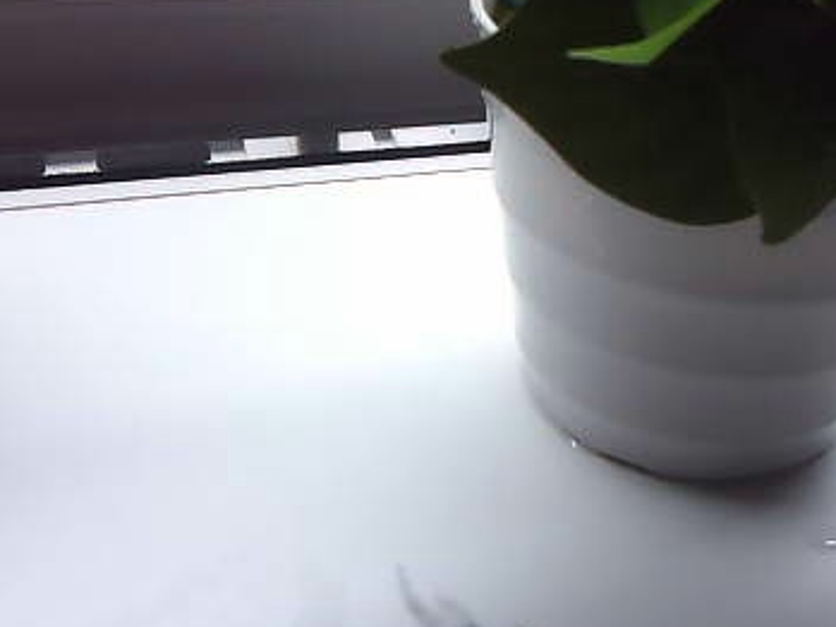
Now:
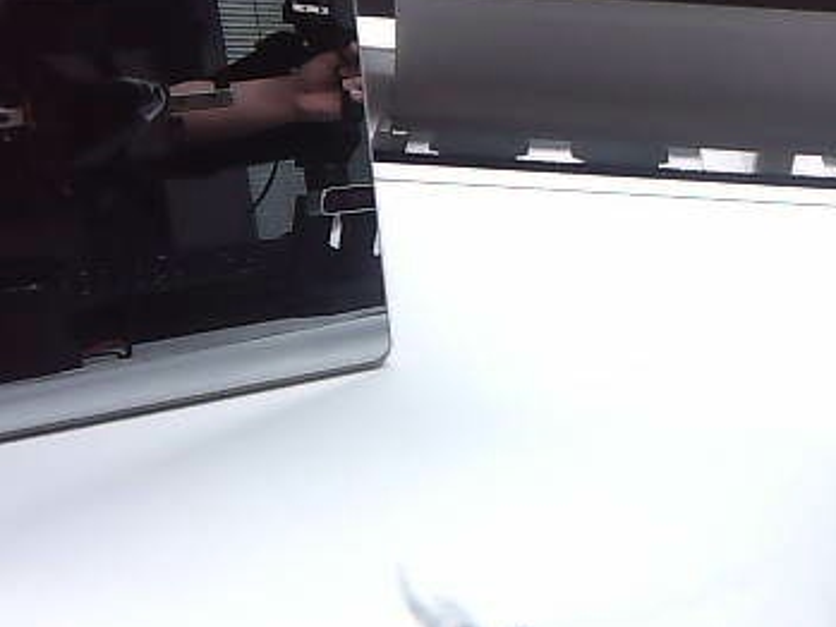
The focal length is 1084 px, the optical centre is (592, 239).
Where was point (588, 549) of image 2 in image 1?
[44, 588]
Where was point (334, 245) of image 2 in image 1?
out of view
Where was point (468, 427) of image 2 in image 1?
out of view
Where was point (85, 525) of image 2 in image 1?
out of view
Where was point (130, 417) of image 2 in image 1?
out of view
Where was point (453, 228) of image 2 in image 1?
out of view
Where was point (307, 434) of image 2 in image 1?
out of view
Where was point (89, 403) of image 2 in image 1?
out of view
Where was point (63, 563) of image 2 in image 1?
out of view
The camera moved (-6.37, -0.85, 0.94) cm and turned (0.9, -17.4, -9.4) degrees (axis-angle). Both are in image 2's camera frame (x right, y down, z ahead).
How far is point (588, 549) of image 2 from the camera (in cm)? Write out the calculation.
In image 1: (44, 588)
Lens distortion: small
Without the rotation = (44, 588) rotated by (-0.9, 17.4, 9.4) degrees = (365, 510)
Disparity in x = 365 - 588 = -223 px
Pixels from centre = 365 - 592 = -227 px
Depth = (focal length · move right - pixels from centre · move ahead) / disparity = (1084 · (-6.37) - (-227) · 0.94) / (-223) = (-6905.08 - (-213.38)) / (-223) = -6691.7 / (-223) = 30.0 cm
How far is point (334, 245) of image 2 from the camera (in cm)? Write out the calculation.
In image 1: out of view, so can't triangulate
Depth ≈ 34.1 cm
